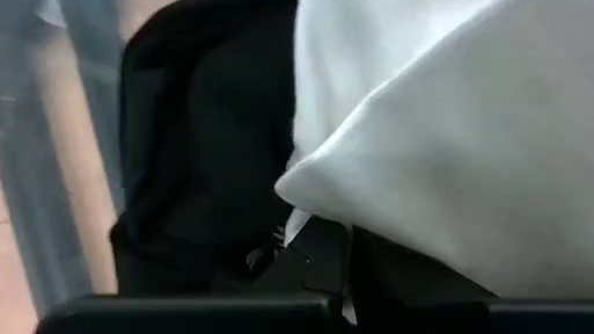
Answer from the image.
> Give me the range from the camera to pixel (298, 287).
2.4 in.
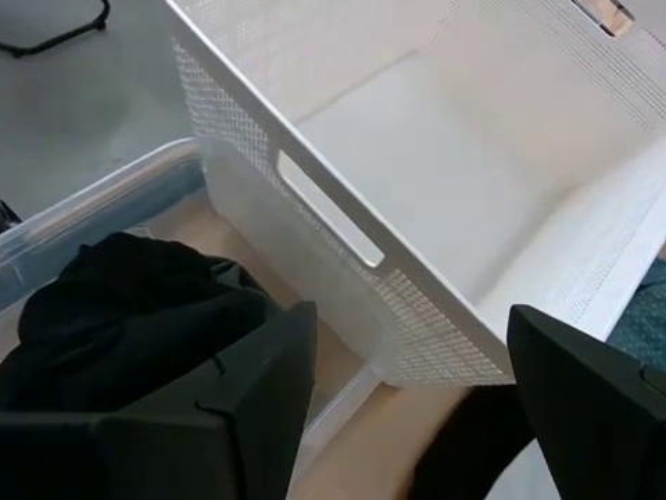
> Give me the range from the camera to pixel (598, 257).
11.6 in.
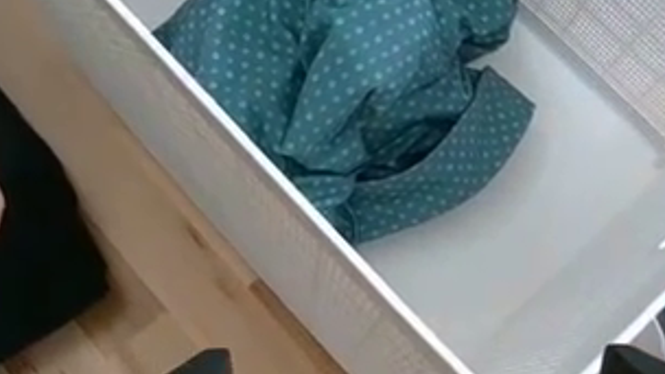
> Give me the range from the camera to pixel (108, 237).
17.0 in.
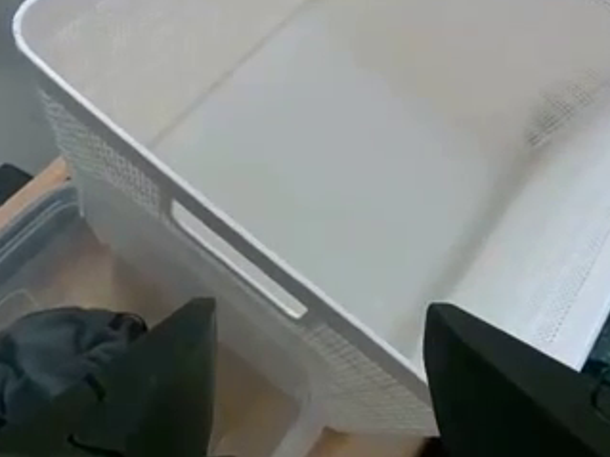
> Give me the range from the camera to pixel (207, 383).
3.6 in.
